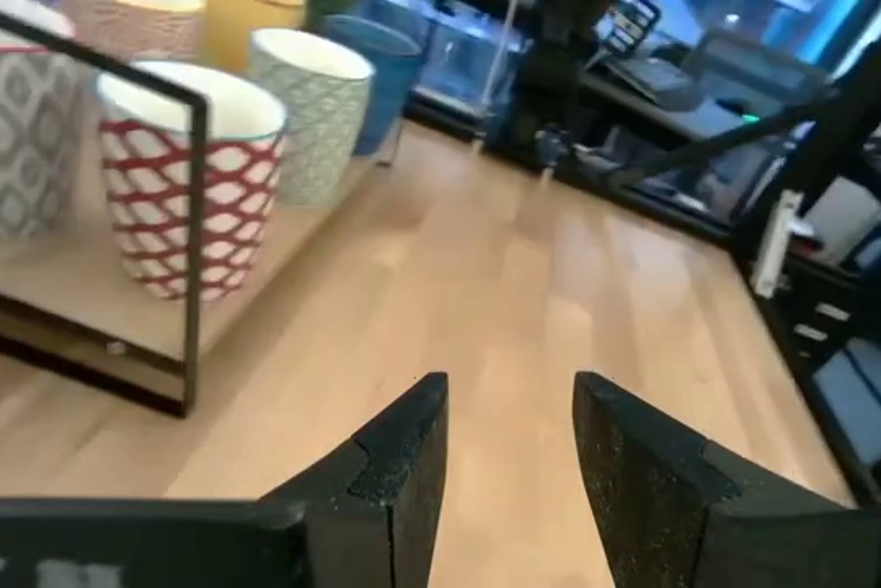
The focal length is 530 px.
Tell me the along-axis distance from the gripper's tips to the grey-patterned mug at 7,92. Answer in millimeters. Still 158 mm.
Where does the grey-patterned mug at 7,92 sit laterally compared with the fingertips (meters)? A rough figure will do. Probably 0.22 m to the left.
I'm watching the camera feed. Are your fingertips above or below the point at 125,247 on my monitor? In the frame, the fingertips are below the point at 125,247.
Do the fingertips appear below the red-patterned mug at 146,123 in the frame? Yes.
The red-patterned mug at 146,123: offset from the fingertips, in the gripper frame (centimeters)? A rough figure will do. Move 14 cm to the left, 5 cm up and 13 cm forward.
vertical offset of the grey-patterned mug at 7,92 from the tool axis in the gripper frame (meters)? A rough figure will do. The gripper should go 0.06 m up.
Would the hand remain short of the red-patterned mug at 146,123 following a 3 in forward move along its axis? yes
